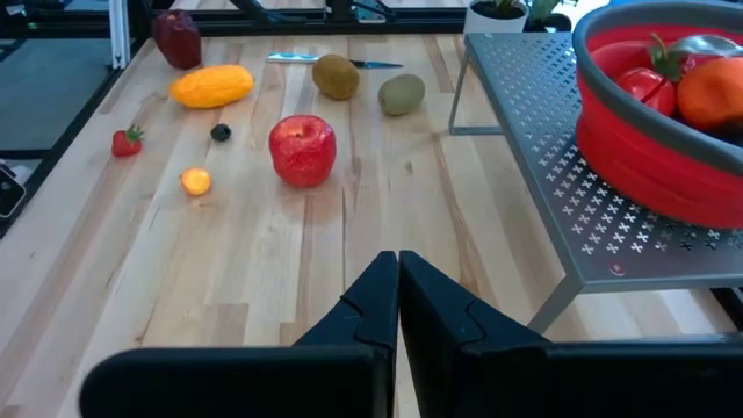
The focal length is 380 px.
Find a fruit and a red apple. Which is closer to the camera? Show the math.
Fruit: at (217, 85), depth ≈ 52.8 cm
Red apple: at (303, 135), depth ≈ 40.8 cm
Comparison: 40.8 < 52.8
Answer: red apple
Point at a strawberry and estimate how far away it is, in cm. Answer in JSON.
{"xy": [128, 138], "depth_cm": 47.7}
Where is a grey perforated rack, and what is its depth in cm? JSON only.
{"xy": [628, 250], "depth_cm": 23.2}
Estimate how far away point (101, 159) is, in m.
0.477
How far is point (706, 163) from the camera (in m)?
0.183
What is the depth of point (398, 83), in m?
0.522
